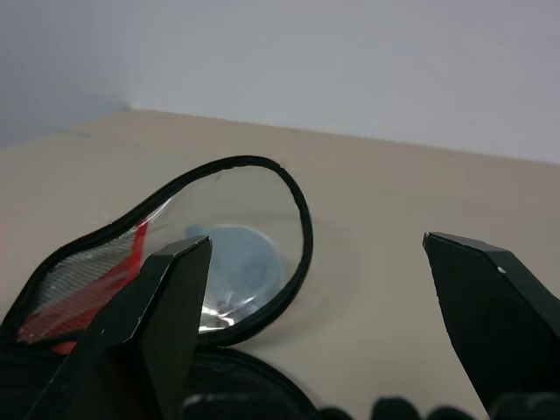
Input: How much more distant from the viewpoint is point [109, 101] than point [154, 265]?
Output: It's 78.7 centimetres farther away.
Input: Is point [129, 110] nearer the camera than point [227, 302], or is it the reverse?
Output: Point [227, 302] is closest.
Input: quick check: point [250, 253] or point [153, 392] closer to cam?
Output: Point [153, 392].
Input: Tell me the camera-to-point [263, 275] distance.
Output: About 26.8 centimetres.
